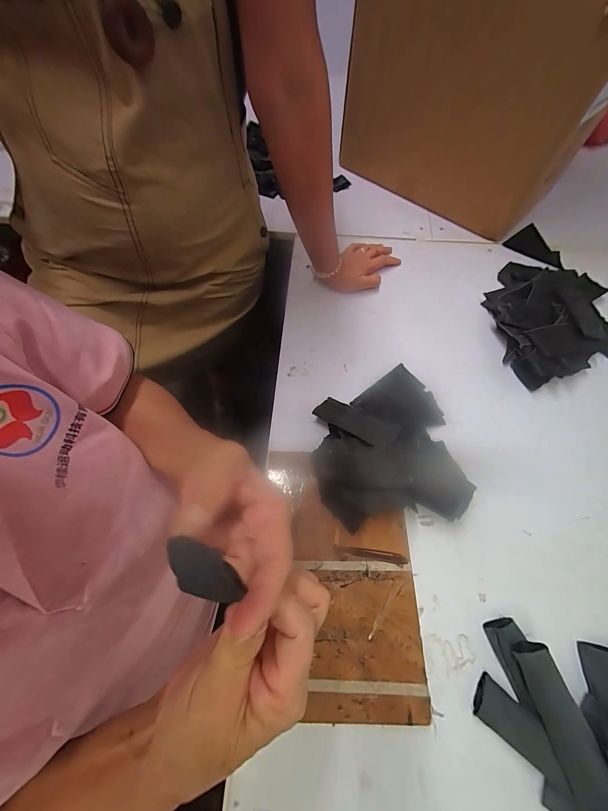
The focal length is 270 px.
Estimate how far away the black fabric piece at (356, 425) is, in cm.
38.7
